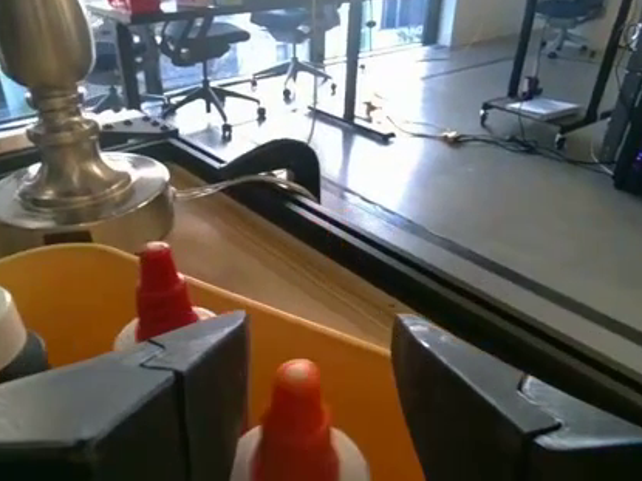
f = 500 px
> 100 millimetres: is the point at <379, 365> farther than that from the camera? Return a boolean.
True
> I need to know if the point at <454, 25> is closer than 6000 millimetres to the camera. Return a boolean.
True
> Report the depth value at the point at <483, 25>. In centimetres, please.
409.9
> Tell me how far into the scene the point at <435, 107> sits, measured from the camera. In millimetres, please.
3239
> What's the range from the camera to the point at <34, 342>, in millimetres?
133
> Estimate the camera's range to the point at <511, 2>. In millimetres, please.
4105
